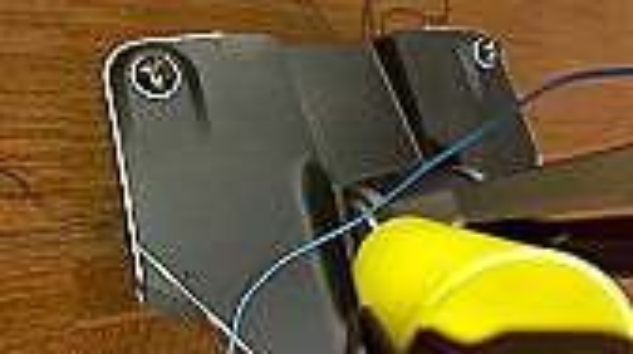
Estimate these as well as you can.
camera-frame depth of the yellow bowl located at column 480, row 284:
5.8 in
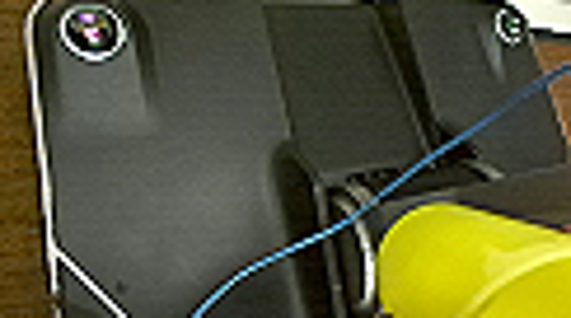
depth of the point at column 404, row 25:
21.3 in
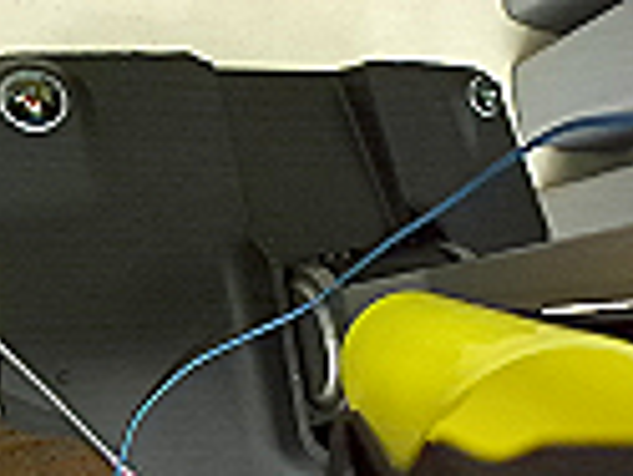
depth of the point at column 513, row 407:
7.9 in
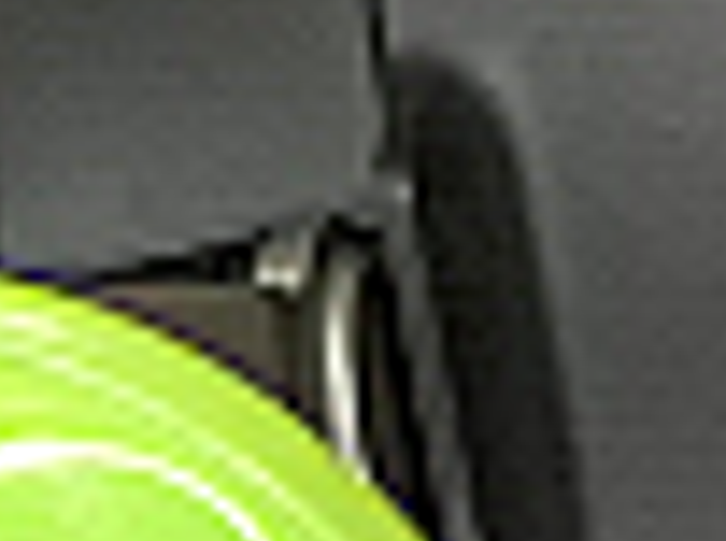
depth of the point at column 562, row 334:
15.3 in
